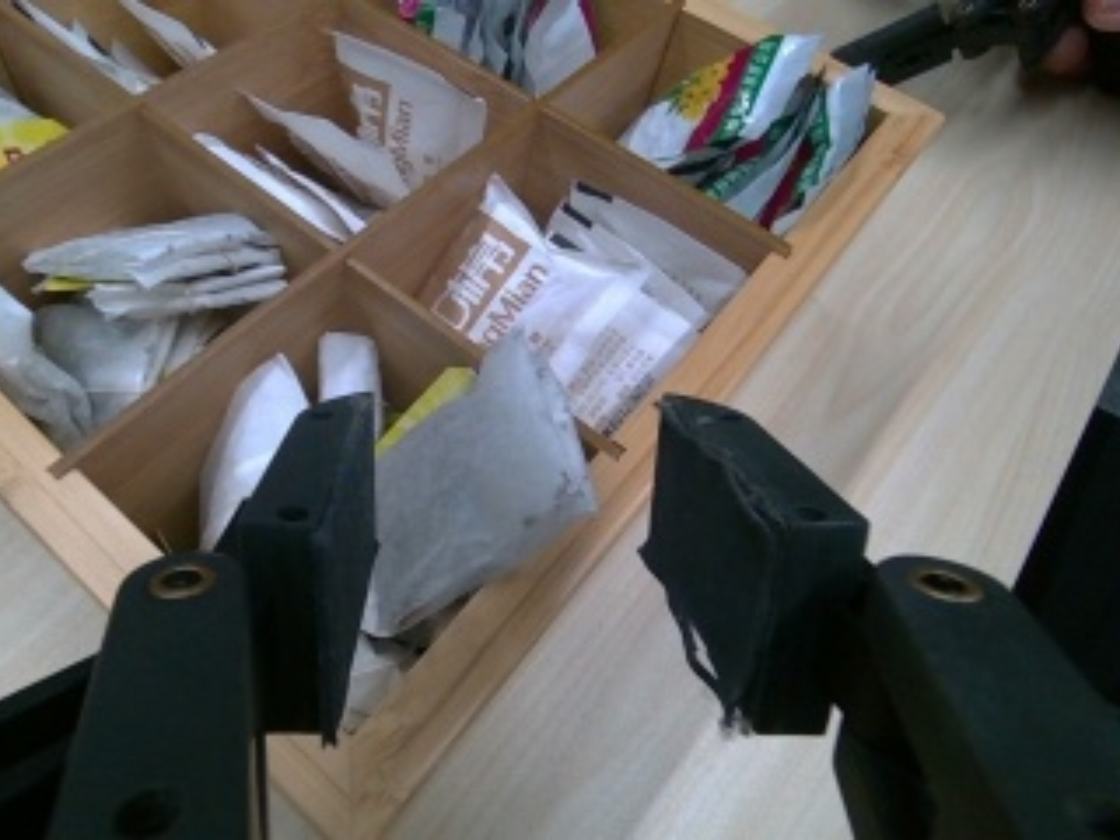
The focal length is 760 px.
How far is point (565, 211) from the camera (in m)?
0.20
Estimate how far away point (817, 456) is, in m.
0.23
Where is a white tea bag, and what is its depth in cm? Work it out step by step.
Location: (267, 407)
Edges: (200, 511), (290, 369)
Apparent span = √((290 - 200)² + (511 - 369)²) = 168 px
True span ≈ 3.4 cm
Depth = focal length × true span / apparent span = 760 × 3.4 / 168 = 15.4 cm
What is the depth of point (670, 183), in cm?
17.9
